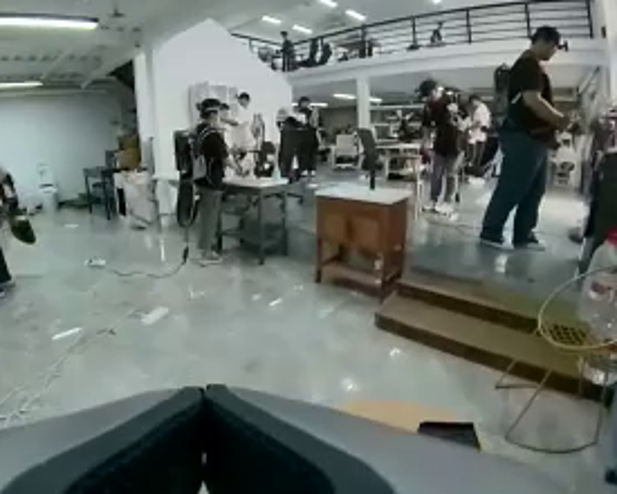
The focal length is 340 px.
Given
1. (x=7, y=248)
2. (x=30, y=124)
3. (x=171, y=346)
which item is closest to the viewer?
(x=171, y=346)

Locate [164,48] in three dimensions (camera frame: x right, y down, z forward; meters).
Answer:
(-1.898, -2.841, 4.016)

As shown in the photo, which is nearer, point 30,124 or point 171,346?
point 171,346

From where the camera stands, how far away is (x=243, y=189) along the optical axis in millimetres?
3055

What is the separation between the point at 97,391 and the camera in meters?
1.442

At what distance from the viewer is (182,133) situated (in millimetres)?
4352

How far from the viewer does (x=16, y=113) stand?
4096mm

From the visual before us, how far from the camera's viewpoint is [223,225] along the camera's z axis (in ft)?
12.464

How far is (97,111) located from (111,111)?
25.3cm

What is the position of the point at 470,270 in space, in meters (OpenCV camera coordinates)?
(1.210, 0.182, 2.578)

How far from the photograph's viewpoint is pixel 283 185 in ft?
10.362

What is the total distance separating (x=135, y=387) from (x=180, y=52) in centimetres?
460.2

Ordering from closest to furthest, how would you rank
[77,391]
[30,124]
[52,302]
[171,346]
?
[77,391], [171,346], [52,302], [30,124]

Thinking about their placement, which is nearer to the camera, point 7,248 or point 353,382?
point 353,382

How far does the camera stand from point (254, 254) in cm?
345.8

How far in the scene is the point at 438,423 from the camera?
2.753 ft

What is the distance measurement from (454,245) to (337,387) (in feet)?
6.180

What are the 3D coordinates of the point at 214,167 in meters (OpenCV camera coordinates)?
(-0.830, -0.723, 2.923)

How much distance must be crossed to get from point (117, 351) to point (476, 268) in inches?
101.61

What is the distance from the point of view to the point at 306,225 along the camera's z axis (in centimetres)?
355.4

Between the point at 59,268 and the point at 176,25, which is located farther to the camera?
the point at 176,25

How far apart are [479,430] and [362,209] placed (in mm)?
1523

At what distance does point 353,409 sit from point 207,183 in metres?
2.479
